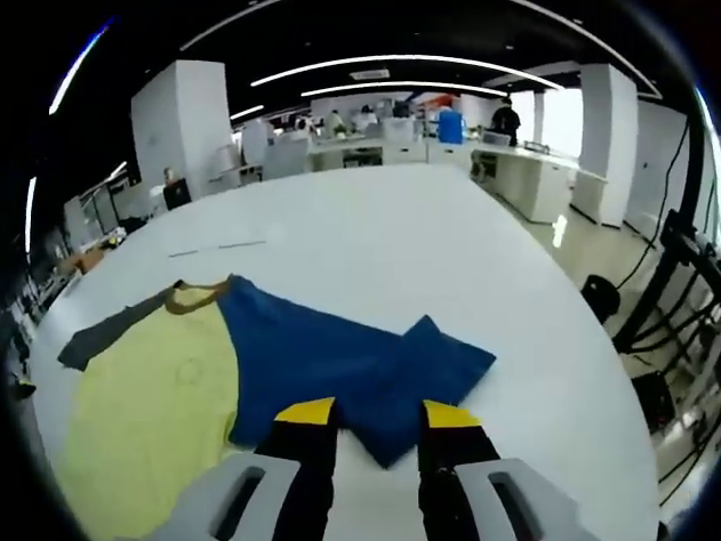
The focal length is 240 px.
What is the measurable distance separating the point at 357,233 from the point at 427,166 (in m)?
0.646

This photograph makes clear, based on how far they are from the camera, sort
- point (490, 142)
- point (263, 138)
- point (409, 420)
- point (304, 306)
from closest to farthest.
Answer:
point (409, 420) → point (304, 306) → point (263, 138) → point (490, 142)

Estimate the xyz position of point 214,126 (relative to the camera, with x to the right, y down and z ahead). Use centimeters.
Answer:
(-188.3, -189.2, 229.0)

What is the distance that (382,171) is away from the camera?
805mm

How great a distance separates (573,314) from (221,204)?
985mm

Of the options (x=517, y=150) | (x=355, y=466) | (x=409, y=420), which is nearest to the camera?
(x=355, y=466)

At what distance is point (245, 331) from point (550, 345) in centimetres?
29.4

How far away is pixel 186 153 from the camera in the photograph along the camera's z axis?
1964mm

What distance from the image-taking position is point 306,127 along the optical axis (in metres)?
3.955

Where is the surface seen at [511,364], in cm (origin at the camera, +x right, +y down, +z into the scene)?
(12.2, 7.5, 15.9)

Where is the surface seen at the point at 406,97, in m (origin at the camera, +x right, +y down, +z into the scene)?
(1.090, -4.492, 5.006)

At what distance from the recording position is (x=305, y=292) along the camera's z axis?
0.883 ft

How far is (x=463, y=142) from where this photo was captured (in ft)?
7.253

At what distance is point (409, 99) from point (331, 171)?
222.78 inches

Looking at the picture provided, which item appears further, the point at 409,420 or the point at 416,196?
the point at 416,196

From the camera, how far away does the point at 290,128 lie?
161.17 inches

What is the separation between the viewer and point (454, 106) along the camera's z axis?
455.1 cm

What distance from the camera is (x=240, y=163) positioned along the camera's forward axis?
2217mm

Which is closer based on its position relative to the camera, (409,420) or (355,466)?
(355,466)

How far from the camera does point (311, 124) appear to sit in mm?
4104

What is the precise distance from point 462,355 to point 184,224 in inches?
34.84

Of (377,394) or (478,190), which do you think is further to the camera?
(478,190)

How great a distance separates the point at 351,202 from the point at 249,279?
30.2cm
